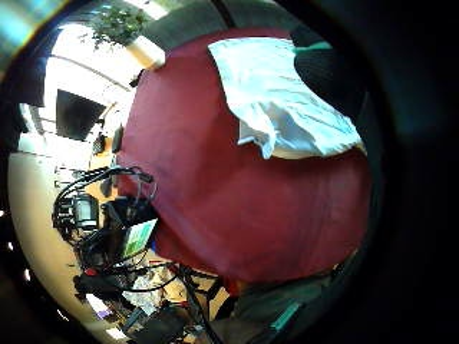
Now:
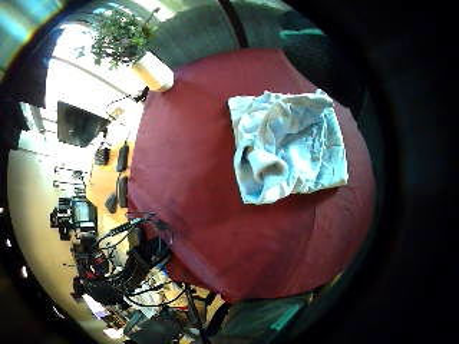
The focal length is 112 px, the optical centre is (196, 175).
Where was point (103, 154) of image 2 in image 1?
[100, 140]
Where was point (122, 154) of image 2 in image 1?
[117, 135]
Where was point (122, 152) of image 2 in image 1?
[117, 134]
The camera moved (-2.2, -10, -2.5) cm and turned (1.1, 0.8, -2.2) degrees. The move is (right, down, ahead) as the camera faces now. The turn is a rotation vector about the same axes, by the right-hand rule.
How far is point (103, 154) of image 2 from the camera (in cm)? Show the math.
Same point in image 1: (100, 140)
Lens distortion: too large to triangulate
Depth by eye: about 59.4 cm
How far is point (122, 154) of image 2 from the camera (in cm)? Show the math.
Same point in image 1: (117, 135)
Lens distortion: too large to triangulate
Depth by eye: about 49.2 cm
